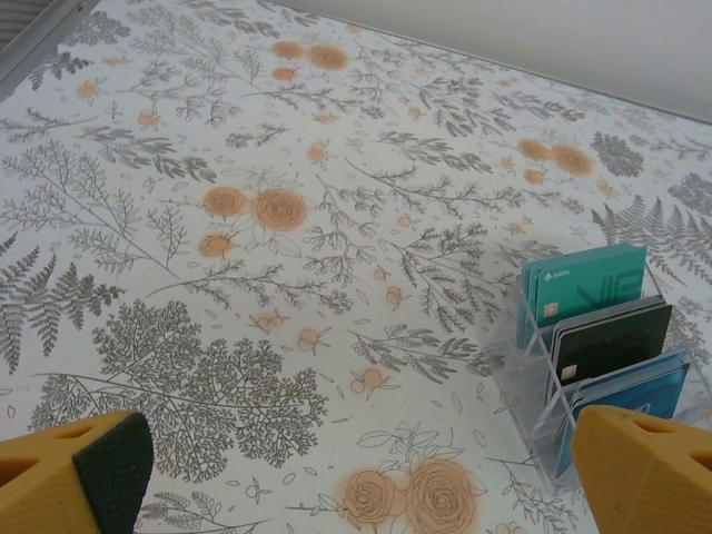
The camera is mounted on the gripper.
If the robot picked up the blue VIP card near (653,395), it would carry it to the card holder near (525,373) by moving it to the left in the frame.
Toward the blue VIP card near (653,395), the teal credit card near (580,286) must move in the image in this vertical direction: down.
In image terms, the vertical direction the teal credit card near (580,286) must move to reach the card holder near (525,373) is down.
